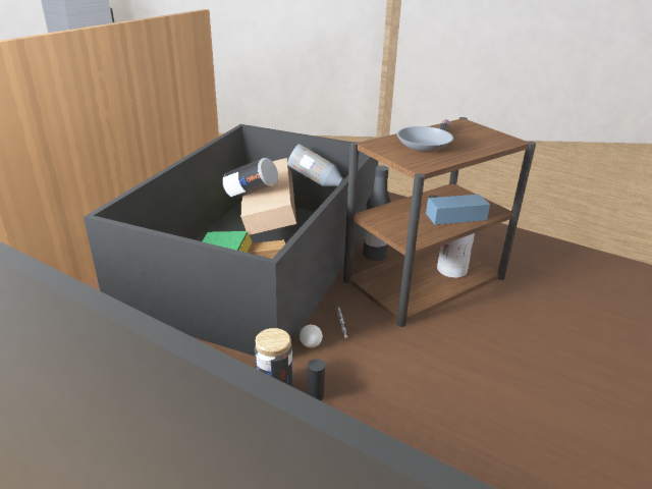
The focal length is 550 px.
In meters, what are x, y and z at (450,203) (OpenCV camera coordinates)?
(0.260, -0.086, 1.140)

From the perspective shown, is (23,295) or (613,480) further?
(613,480)

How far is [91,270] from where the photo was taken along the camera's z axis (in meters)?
1.662

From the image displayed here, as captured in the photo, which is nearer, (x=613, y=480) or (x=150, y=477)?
(x=150, y=477)

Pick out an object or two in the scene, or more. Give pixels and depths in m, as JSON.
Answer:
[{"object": "jar", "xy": [274, 355], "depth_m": 0.882}, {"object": "bottle", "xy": [315, 167], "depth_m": 1.362}, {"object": "block", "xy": [457, 209], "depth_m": 1.130}, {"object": "box", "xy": [271, 204], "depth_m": 1.245}]

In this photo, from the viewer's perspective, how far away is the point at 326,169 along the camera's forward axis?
1.361 metres

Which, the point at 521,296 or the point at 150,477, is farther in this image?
the point at 521,296

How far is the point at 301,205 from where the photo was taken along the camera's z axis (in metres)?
1.548

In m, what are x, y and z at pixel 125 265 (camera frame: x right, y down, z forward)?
(-0.383, 0.040, 1.047)

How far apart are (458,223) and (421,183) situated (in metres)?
0.230

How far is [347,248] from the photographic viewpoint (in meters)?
1.200

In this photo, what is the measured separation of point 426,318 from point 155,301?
1.805 ft

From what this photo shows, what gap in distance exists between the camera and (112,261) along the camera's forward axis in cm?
105.6

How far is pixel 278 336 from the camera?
0.906 meters

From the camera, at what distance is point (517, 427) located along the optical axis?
0.904 metres

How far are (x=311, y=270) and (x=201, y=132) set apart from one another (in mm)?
1002

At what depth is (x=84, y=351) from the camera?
47.0 centimetres

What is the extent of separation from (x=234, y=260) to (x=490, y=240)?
2.522 feet
